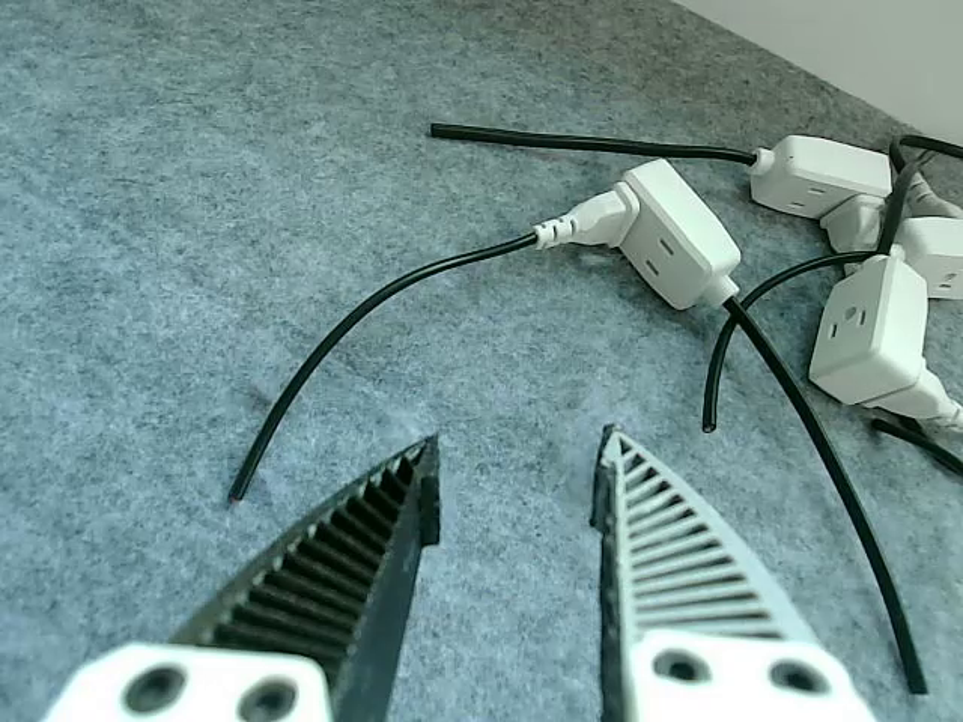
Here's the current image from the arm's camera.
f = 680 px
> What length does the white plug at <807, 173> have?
about 5.4 centimeters
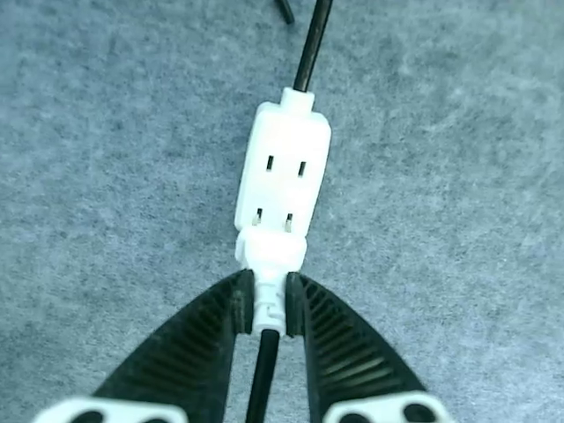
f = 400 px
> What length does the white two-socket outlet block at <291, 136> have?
about 4.9 centimeters
